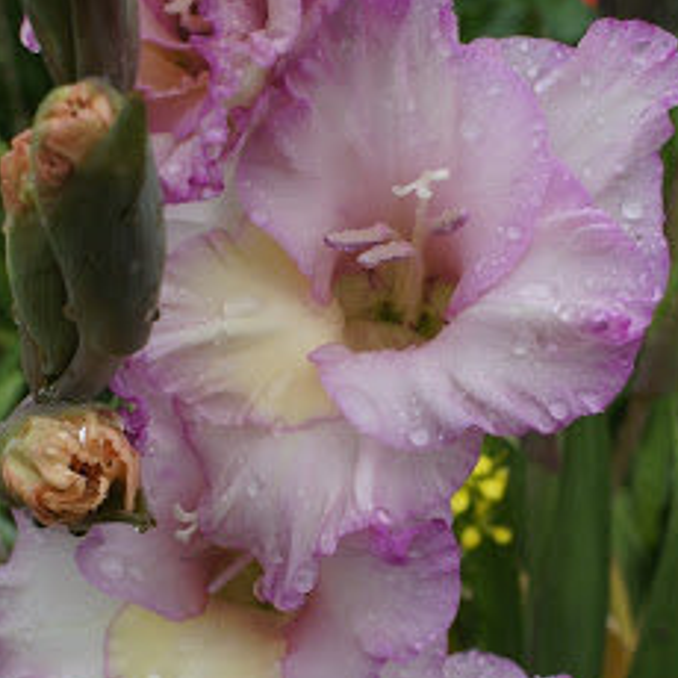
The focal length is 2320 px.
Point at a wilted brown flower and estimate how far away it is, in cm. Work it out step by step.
Position in the image: (69, 467)
Edges: (1, 470), (137, 461)
Span in pixels = √((137 − 1)² + (470 − 461)²) = 136 px
True span ≈ 2.3 cm
Depth = focal length × true span ÷ span in pixels = 2320 × 2.3 ÷ 136 = 39.2 cm
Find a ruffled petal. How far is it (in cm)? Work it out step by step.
Position in the image: (514, 343)
Edges: (355, 425), (649, 272)
Span in pixels = √((649 − 355)² + (425 − 272)²) = 331 px
True span ≈ 5.7 cm
Depth = focal length × true span ÷ span in pixels = 2320 × 5.7 ÷ 331 = 40.0 cm
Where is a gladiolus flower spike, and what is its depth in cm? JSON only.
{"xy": [334, 417], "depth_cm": 40.8}
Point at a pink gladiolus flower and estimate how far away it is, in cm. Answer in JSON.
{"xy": [434, 234], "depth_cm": 43.0}
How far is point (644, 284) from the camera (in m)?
0.400
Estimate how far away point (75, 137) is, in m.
0.369
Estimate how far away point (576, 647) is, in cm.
61.2
